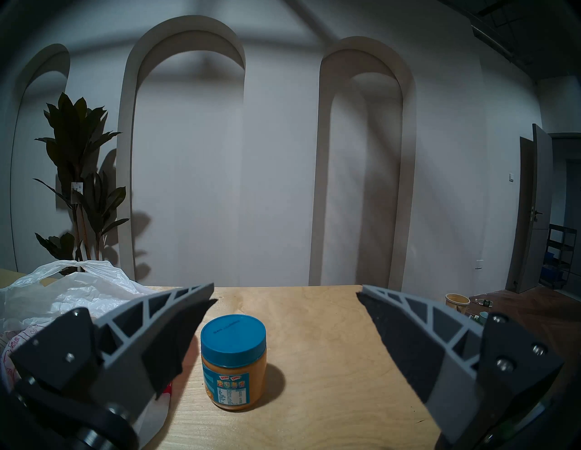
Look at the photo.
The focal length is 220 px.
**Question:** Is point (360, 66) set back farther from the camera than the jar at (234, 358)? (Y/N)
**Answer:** Y.

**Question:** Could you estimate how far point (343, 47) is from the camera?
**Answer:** 1.54 meters.

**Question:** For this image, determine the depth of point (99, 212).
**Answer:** 1.22 meters.

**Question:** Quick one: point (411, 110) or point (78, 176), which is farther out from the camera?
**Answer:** Point (411, 110).

